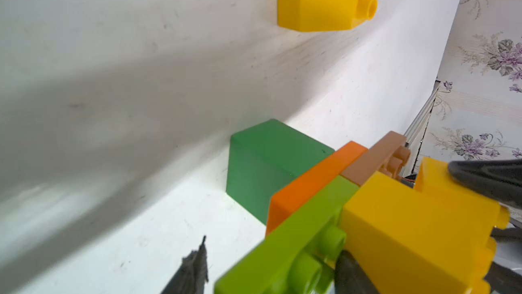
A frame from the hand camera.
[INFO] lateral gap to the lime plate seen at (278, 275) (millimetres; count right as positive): 2
